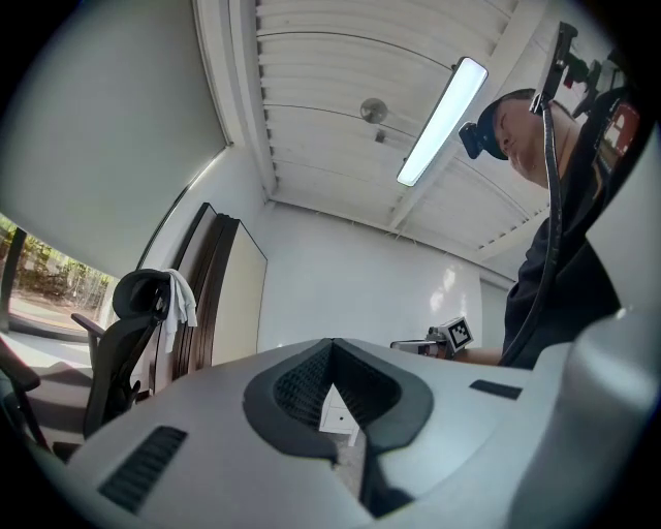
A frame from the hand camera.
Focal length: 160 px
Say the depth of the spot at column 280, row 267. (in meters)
2.08m
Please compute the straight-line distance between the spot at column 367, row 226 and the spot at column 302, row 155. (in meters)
1.45m
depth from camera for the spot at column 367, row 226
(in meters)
2.50m
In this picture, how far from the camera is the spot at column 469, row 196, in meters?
1.55m
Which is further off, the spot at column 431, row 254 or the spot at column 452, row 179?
the spot at column 431, row 254
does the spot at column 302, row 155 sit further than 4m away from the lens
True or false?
false
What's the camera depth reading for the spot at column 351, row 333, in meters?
1.87m
